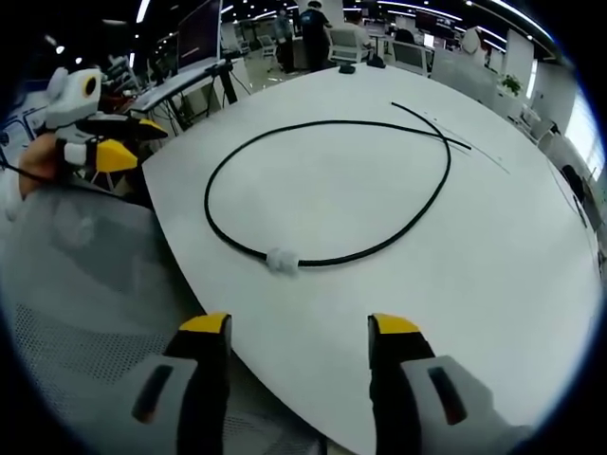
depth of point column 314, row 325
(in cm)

17.4

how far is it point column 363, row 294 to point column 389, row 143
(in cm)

27.1

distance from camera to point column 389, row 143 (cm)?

31.4

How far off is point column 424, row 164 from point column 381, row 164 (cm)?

8.2

